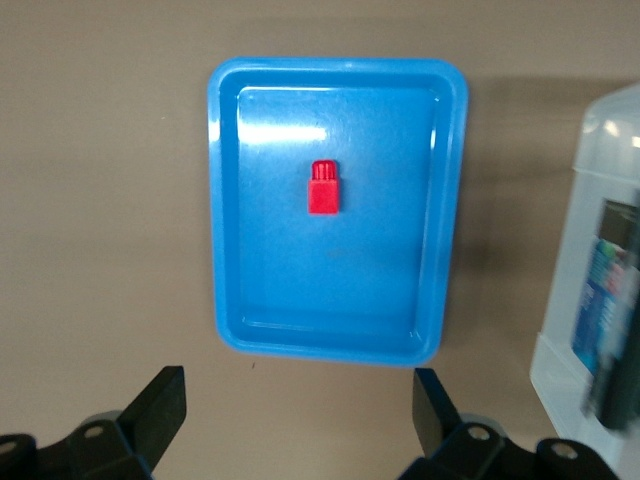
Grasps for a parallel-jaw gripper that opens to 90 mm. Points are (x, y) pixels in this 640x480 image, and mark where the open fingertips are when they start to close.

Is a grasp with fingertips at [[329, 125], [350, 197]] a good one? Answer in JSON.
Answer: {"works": false, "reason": "slips"}

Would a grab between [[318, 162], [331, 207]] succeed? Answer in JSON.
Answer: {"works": false, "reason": "too_narrow"}

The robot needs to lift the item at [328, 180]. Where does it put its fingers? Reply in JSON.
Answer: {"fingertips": [[302, 186], [348, 184]]}

